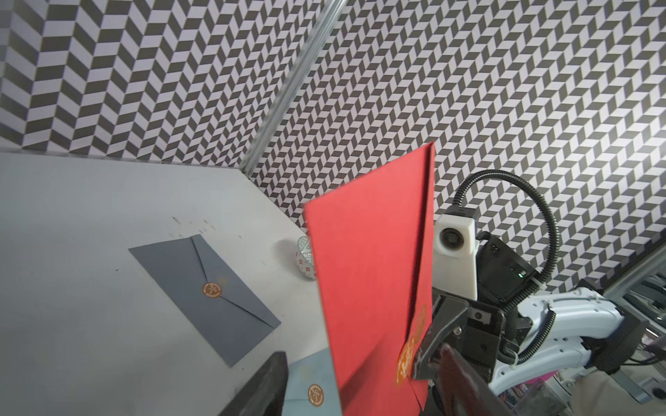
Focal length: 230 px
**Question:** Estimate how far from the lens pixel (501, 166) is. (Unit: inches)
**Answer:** 24.4 in

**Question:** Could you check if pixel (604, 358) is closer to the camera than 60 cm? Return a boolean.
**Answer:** true

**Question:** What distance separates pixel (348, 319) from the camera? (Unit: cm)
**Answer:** 8.6 cm

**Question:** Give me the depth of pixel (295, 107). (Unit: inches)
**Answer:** 28.6 in

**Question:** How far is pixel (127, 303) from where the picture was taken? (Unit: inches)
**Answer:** 11.6 in

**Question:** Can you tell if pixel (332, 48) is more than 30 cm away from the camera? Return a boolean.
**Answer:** true

